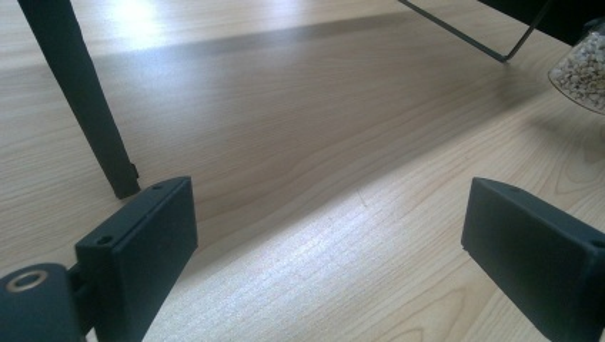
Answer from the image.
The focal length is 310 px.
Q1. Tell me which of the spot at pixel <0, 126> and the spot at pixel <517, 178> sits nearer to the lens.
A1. That would be the spot at pixel <0, 126>.

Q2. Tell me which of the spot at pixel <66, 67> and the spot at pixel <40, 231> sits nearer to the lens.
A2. That would be the spot at pixel <66, 67>.

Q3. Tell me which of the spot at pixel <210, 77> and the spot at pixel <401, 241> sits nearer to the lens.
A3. That would be the spot at pixel <401, 241>.

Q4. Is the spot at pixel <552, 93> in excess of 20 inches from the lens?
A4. Nope

